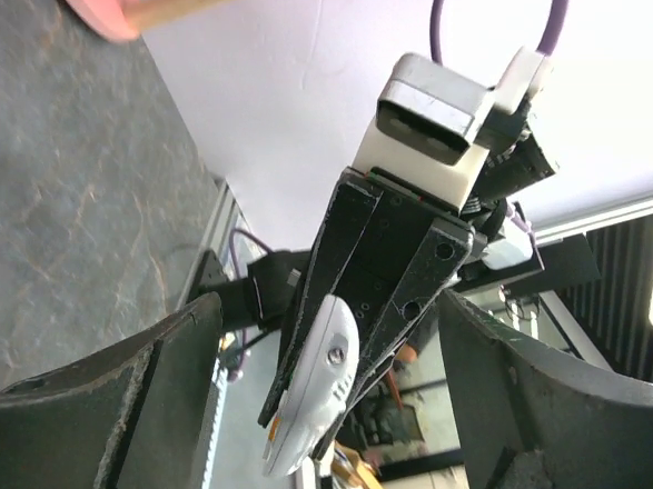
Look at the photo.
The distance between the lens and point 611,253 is 3.311 meters.
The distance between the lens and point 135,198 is 0.465 meters.
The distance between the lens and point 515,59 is 0.176 meters.
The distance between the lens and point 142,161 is 0.504 meters.
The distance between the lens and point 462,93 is 0.167 meters.
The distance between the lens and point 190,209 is 0.598 meters.
